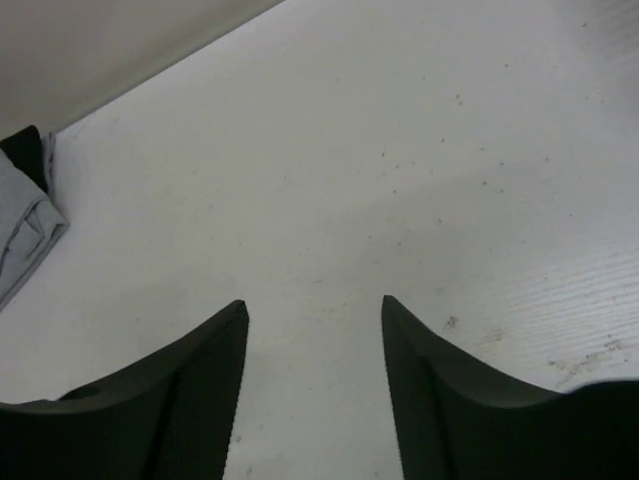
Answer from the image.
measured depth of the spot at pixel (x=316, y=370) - 13.6 in
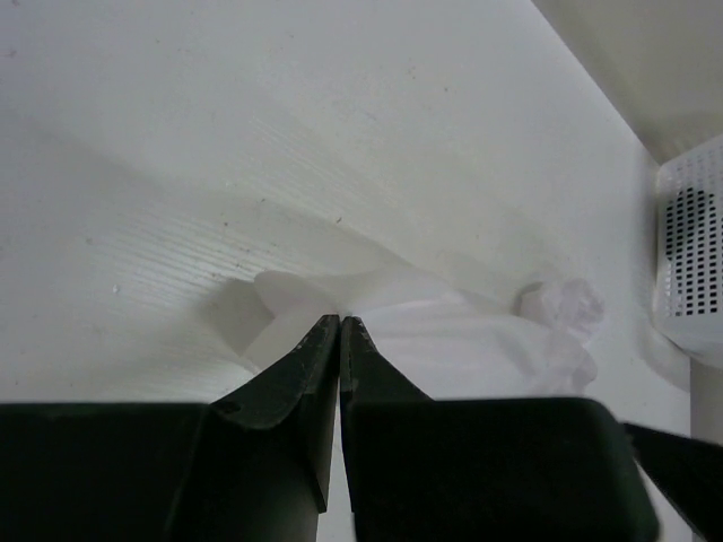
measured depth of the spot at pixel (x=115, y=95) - 8.4 in
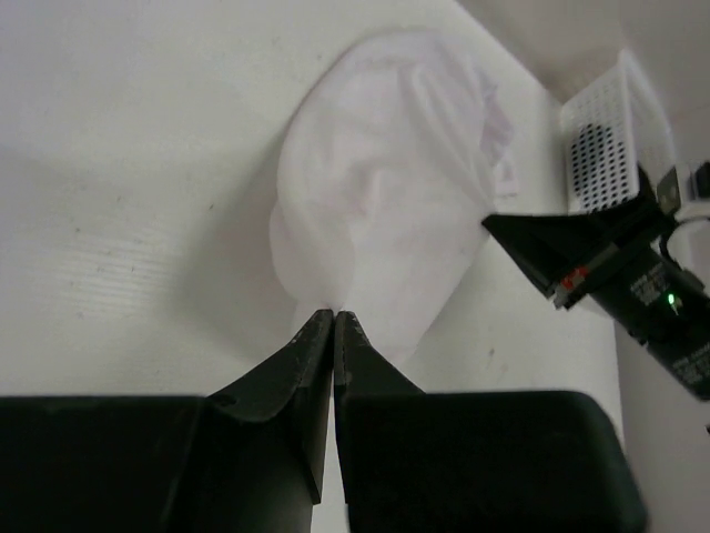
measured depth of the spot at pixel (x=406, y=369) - 14.9 in
